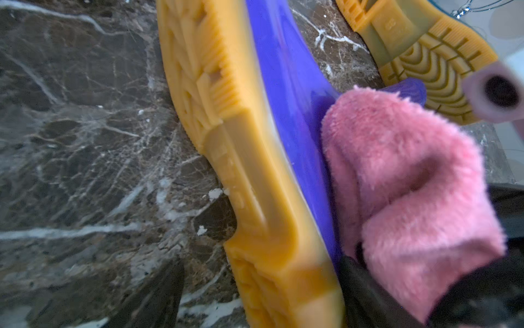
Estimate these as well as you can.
Query: I need the distance between the fingertips and the sole at pixel (x=423, y=46). Report lengths in mm. A rough figure will do. Answer in JSON.
Result: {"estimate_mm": 284}
